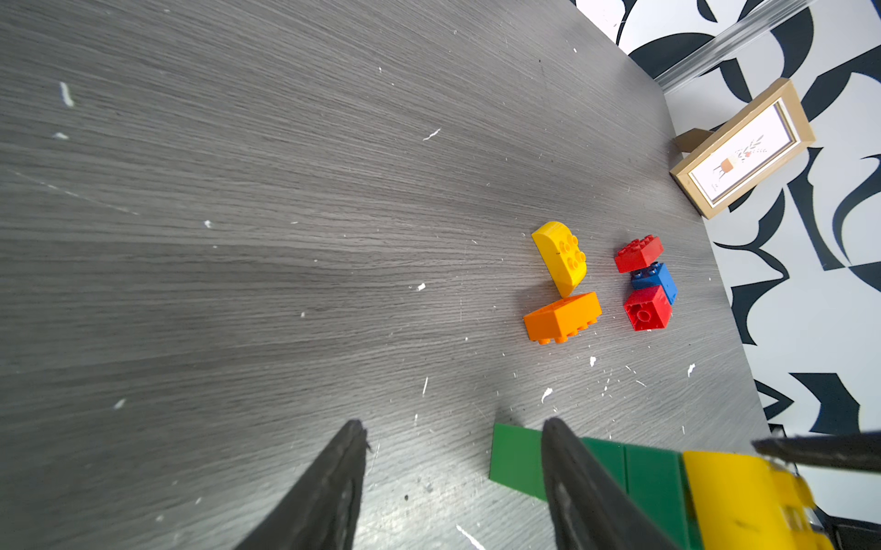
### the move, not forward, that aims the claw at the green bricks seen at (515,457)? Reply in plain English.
4.0 centimeters to the right and 9.2 centimeters down, then it's aligned.

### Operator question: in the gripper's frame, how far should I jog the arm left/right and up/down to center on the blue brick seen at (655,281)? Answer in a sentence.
In the gripper frame, pointing the fingers straight at the blue brick seen at (655,281) calls for a shift of 24.1 centimeters to the right and 9.0 centimeters down.

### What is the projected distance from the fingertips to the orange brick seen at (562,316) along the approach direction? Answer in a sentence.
The orange brick seen at (562,316) is 12.5 centimeters ahead.

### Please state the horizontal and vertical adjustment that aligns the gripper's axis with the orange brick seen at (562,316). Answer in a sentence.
The alignment correction needed for the orange brick seen at (562,316) in the end effector's frame is 8.5 centimeters to the right and 4.7 centimeters down.

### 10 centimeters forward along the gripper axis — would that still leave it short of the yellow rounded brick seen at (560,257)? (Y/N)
Y.

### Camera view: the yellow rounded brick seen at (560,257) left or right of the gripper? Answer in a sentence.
Pretty sure it's right.

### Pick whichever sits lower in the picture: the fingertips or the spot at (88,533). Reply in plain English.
The spot at (88,533) is lower in the picture.

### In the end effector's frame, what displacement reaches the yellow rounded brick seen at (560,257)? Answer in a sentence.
In the end effector's own frame, reaching the yellow rounded brick seen at (560,257) takes a move of 9.8 centimeters to the right, 2.8 centimeters down and 18.0 centimeters forward.

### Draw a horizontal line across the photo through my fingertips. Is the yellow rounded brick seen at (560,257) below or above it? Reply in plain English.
In the photo, the yellow rounded brick seen at (560,257) is above the fingertips.

